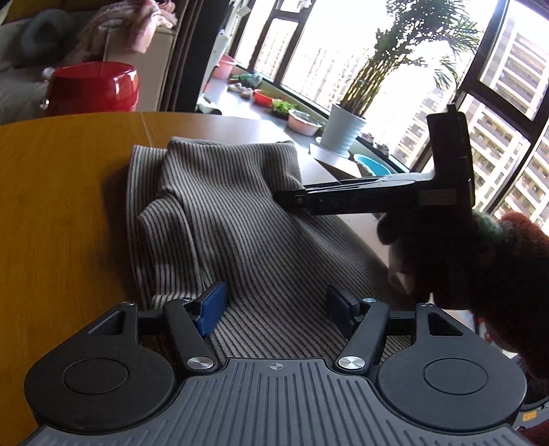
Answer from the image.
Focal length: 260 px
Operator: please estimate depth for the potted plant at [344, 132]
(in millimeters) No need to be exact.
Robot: 1850
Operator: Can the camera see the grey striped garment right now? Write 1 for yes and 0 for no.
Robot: 1
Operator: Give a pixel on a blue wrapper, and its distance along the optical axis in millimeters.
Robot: not in this picture
